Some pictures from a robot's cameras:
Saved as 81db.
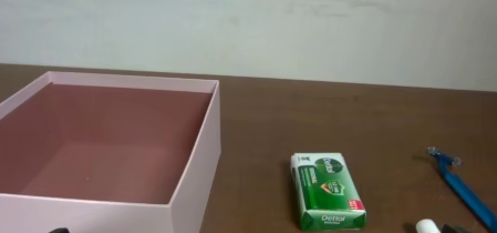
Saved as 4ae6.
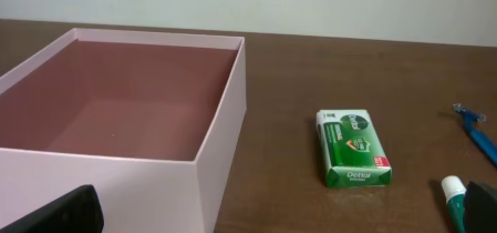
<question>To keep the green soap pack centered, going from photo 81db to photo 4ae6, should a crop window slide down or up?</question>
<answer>up</answer>
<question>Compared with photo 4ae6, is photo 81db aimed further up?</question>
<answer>yes</answer>
